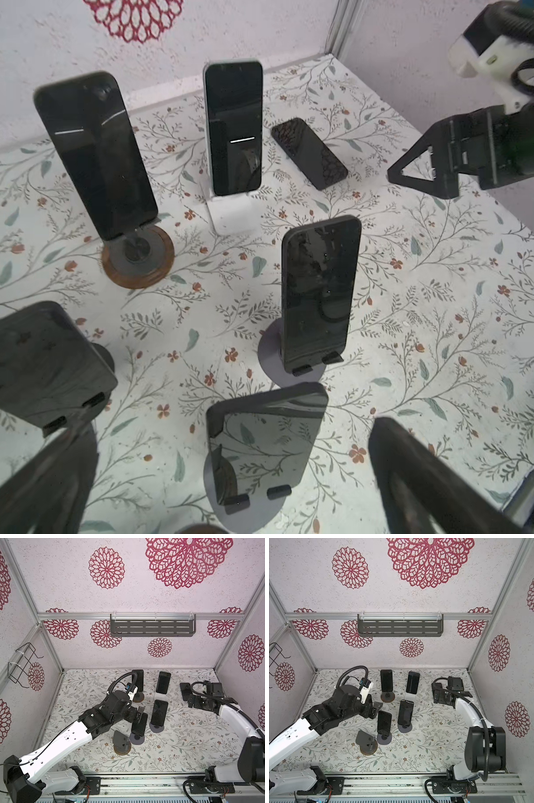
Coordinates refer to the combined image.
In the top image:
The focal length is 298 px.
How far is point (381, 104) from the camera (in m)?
0.62
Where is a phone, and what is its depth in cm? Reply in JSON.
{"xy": [265, 439], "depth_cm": 19.0}
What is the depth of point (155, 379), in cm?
33.9
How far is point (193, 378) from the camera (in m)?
0.34
